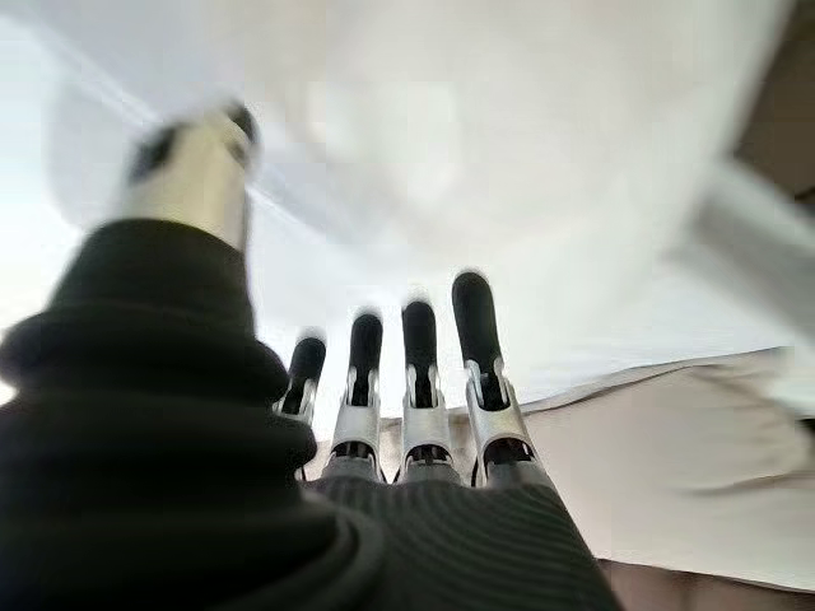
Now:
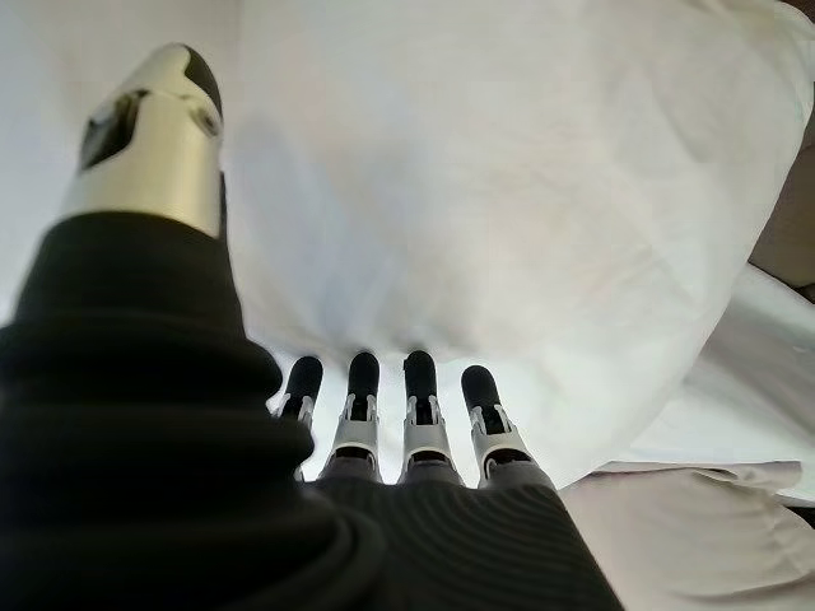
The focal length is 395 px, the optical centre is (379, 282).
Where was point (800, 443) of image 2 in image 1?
[788, 328]
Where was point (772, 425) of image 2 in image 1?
[760, 313]
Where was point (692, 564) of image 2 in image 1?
[691, 458]
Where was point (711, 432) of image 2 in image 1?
[706, 318]
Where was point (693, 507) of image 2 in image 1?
[691, 403]
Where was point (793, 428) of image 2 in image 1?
[780, 318]
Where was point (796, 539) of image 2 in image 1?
[787, 437]
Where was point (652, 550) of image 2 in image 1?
[655, 448]
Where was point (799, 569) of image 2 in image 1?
[791, 464]
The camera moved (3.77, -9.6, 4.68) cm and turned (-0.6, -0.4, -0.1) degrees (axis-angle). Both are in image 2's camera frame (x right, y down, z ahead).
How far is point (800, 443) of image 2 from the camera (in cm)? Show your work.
In image 1: (788, 328)
Lens distortion: too large to triangulate
Estimated depth: about 35.6 cm
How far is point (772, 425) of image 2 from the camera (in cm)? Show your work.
In image 1: (760, 313)
Lens distortion: too large to triangulate
Estimated depth: about 34.9 cm
